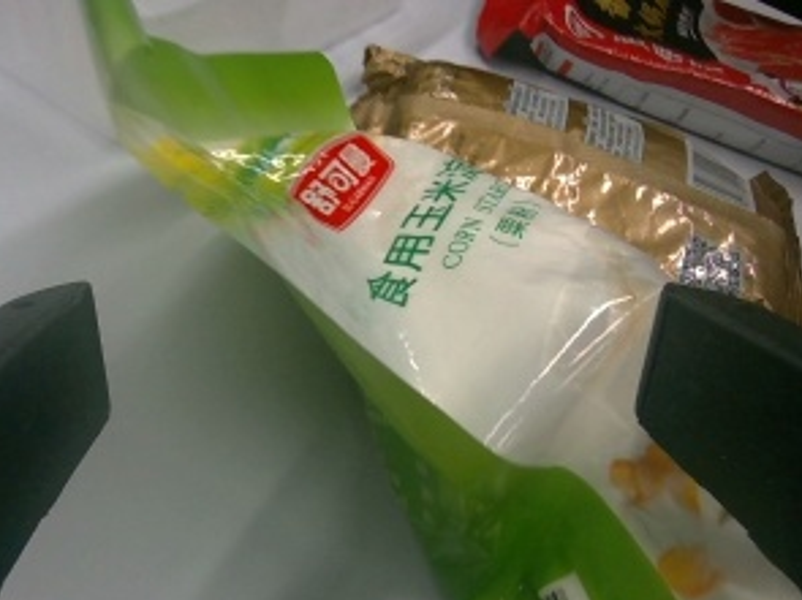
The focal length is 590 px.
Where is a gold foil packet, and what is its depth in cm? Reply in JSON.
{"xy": [607, 164], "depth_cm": 22.2}
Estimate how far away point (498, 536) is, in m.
0.128
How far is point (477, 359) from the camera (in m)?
0.125
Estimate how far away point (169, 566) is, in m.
0.135
